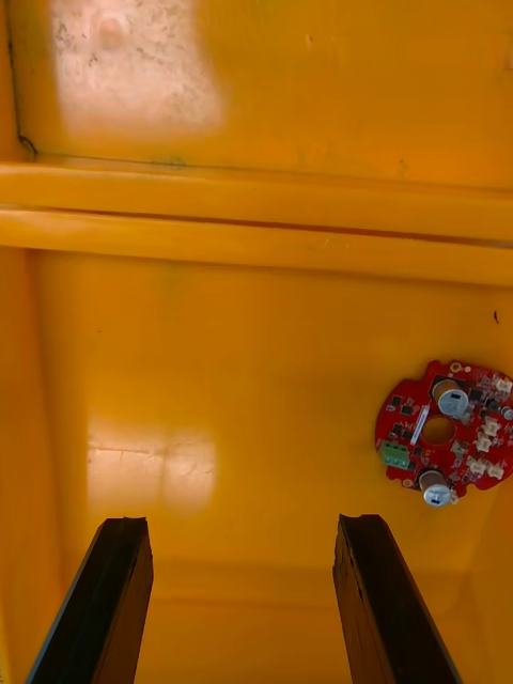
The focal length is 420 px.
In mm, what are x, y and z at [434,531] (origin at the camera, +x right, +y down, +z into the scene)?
(134, 142, 296)

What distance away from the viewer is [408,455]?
0.868ft

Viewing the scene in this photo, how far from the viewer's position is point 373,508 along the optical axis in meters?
0.288

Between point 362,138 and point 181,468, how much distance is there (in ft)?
0.736

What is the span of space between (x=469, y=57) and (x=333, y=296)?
13.1 centimetres

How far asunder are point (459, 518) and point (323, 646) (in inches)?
5.24

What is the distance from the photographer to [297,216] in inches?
6.34

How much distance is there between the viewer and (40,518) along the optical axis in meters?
0.269

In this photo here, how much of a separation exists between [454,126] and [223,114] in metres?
0.115

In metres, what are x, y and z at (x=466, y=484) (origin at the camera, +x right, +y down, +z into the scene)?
(0.141, 0.098, 0.266)

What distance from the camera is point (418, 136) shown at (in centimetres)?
20.9

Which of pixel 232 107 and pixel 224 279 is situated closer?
pixel 232 107

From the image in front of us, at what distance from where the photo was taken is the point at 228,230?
16.3 centimetres

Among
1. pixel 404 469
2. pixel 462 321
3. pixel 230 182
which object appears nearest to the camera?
pixel 230 182

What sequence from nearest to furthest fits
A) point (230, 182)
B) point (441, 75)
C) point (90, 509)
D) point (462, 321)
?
point (230, 182)
point (441, 75)
point (462, 321)
point (90, 509)

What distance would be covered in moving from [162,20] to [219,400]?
0.656 ft

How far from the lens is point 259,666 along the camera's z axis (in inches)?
11.22

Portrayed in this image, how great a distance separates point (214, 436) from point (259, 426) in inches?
1.17

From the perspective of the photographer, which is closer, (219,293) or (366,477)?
(219,293)

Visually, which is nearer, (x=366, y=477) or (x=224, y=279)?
(x=224, y=279)

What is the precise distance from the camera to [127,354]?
9.84 inches

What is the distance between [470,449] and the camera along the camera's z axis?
0.258 metres

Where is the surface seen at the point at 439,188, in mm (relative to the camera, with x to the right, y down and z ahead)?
(101, -75, 217)
